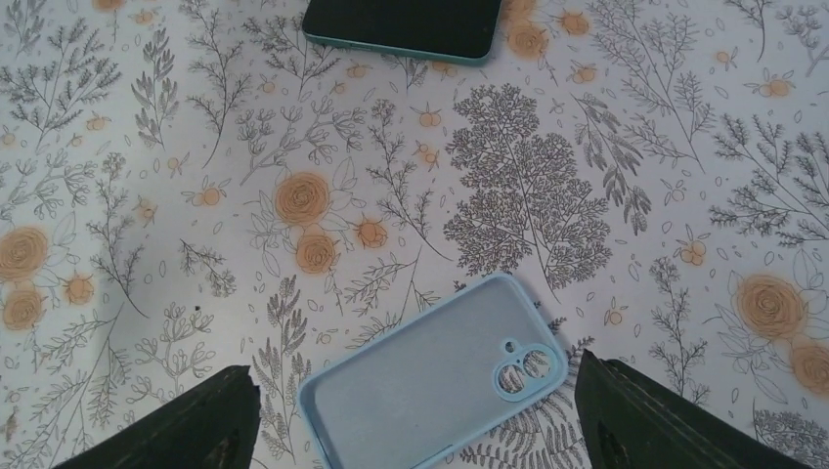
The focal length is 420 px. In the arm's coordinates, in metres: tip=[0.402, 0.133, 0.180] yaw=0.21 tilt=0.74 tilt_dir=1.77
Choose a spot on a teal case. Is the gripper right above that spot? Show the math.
Teal case: pixel (401, 405)
Going straight down, the gripper lands at: (425, 373)
Error right in the image ≈ -0.014 m
Error up in the image ≈ -0.018 m
Image right, in the arm's axes = (cos(yaw), sin(yaw)) = (cos(0.21), sin(0.21)) = (0.978, 0.208)
Image up, in the arm's axes = (-sin(yaw), cos(yaw)) = (-0.208, 0.978)
Move = error right × image right + error up × image up = -0.014 × (0.978, 0.208) + (-0.018) × (-0.208, 0.978) = (-0.010, -0.021) m
Goal = tip + move = (0.402, 0.133) + (-0.010, -0.021) = (0.392, 0.112) m
Distance to move = √((-0.010)² + (-0.021)²) = 0.023 m
Lined up (within 0.02 m)? 0.023 ≥ 0.02, so no
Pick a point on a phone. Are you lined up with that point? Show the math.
Phone: pixel (430, 29)
Going straight down, the gripper lands at: (425, 373)
Error right in the image ≈ 0.005 m
Error up in the image ≈ 0.244 m
Image right, in the arm's axes = (cos(yaw), sin(yaw)) = (cos(0.21), sin(0.21)) = (0.978, 0.208)
Image up, in the arm's axes = (-sin(yaw), cos(yaw)) = (-0.208, 0.978)
Move = error right × image right + error up × image up = 0.005 × (0.978, 0.208) + 0.244 × (-0.208, 0.978) = (-0.046, 0.240) m
Goal = tip + move = (0.402, 0.133) + (-0.046, 0.240) = (0.356, 0.373) m
Distance to move = √((-0.046)² + 0.240²) = 0.244 m
Lined up (within 0.02 m)? 0.244 ≥ 0.02, so no
